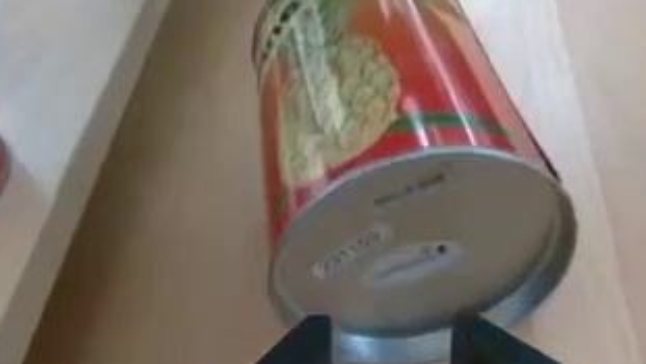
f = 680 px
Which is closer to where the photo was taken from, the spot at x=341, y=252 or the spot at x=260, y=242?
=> spot at x=341, y=252
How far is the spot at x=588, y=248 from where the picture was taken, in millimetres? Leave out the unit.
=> 181
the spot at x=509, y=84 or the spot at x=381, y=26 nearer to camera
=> spot at x=381, y=26
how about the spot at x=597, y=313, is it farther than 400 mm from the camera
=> no
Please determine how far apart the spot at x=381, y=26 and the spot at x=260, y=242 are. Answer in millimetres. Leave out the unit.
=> 81
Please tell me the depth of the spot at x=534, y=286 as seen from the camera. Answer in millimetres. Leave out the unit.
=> 163
